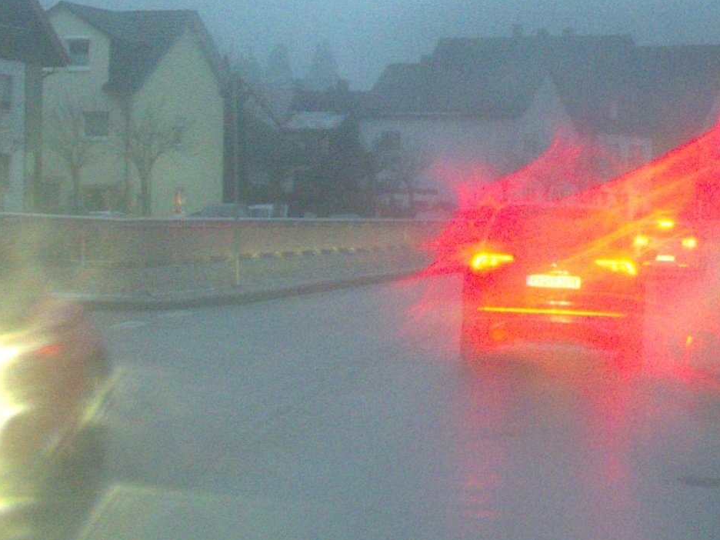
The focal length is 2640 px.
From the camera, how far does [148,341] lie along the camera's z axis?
1397 centimetres

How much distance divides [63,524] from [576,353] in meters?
13.5

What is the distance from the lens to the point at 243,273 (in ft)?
131

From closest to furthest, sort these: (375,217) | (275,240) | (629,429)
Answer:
(629,429), (275,240), (375,217)

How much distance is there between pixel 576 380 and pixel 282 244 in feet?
64.2

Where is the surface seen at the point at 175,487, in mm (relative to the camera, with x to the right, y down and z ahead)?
(-954, 1116, 13674)

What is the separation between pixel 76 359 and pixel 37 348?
28.8 inches

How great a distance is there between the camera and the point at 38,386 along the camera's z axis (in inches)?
469

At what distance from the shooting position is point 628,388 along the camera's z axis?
24758 millimetres

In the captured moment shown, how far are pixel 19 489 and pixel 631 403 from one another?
13.9 metres

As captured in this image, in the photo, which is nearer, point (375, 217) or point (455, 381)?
point (455, 381)

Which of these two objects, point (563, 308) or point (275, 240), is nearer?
point (563, 308)

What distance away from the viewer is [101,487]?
13.6 metres

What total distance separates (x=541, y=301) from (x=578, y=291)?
1.23 feet

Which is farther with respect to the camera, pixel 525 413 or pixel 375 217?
pixel 375 217

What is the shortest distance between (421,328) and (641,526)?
39.7 ft

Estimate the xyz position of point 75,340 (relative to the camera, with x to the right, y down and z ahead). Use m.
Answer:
(-1.37, 0.33, 12.69)

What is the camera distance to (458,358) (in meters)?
24.9

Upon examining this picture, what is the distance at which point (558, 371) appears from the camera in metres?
24.8

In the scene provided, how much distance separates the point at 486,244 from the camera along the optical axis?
27.8m

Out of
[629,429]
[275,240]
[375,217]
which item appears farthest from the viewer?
[375,217]

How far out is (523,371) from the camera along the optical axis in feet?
81.8

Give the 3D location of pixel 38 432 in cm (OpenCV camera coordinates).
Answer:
(-146, 74, 1206)
